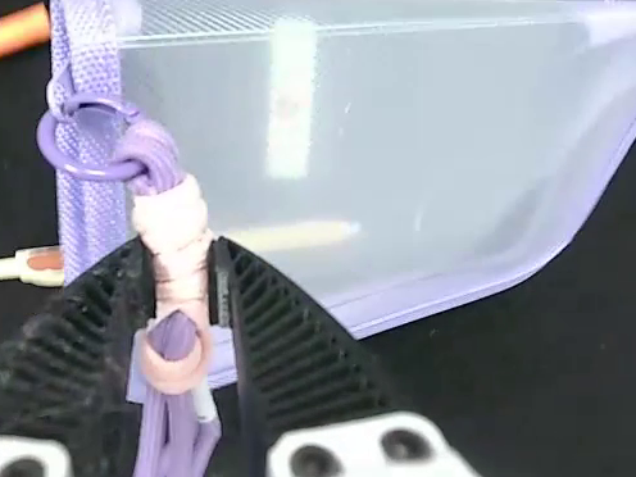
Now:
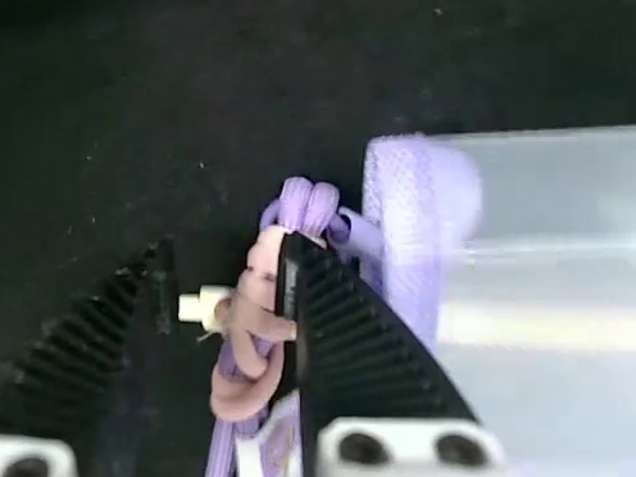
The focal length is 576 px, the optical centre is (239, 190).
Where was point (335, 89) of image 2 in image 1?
hidden
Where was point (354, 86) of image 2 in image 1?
hidden
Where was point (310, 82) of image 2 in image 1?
hidden
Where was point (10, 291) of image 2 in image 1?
out of view
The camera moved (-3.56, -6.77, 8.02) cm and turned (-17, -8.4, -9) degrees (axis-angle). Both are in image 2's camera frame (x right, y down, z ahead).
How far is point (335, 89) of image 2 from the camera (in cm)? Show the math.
Same point in image 1: hidden, so can't triangulate
Estimated depth: about 12.6 cm
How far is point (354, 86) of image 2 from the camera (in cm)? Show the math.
Same point in image 1: hidden, so can't triangulate
Estimated depth: about 12.5 cm
